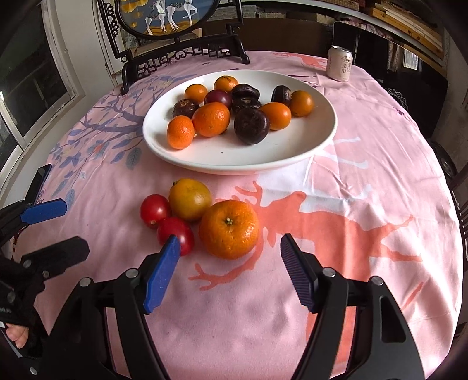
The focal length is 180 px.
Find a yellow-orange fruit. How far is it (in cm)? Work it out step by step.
Pixel: (190, 199)
Opposite edges: (182, 219), (197, 180)
Size in pixels = √((197 − 182)² + (219 − 180)²) = 42 px
Physical size ≈ 3.4 cm
Depth = focal length × physical size / size in pixels = 180 × 3.4 / 42 = 14.6 cm
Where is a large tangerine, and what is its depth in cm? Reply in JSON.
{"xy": [230, 225], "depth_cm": 12.0}
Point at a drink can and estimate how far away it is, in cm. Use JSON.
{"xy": [339, 63], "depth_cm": 28.8}
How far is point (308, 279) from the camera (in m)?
0.070
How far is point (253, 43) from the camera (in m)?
0.847
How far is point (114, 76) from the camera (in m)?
1.007
